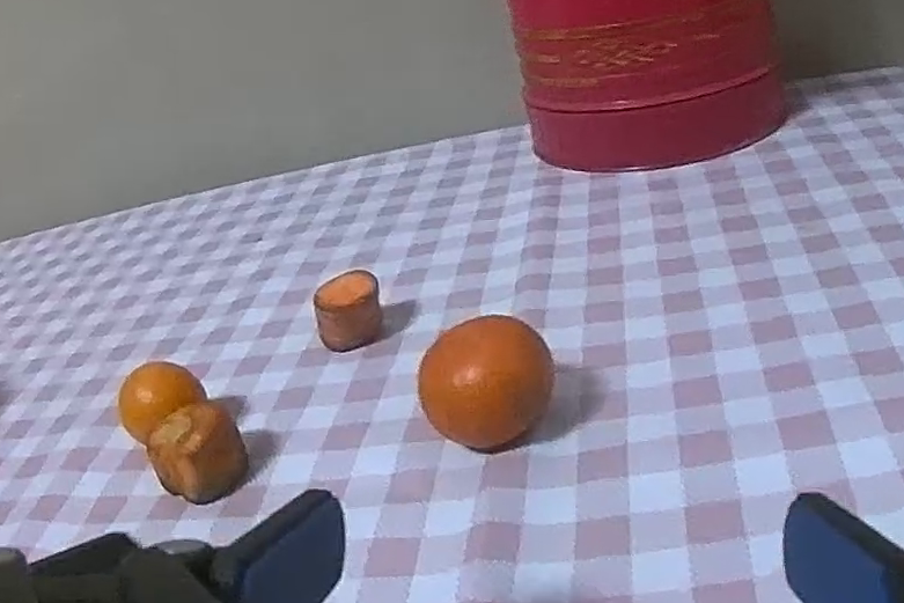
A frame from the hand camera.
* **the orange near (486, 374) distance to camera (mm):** 246
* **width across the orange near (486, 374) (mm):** 41
